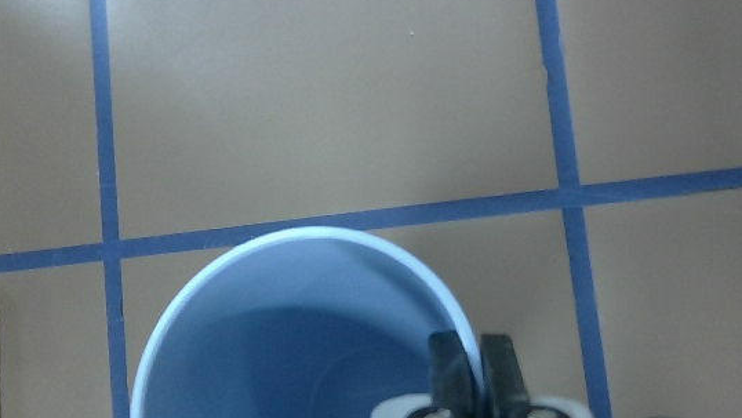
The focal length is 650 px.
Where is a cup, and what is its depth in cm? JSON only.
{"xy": [306, 326], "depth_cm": 20.5}
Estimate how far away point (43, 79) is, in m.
0.355
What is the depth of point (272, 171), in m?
0.329
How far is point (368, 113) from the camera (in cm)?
32.3
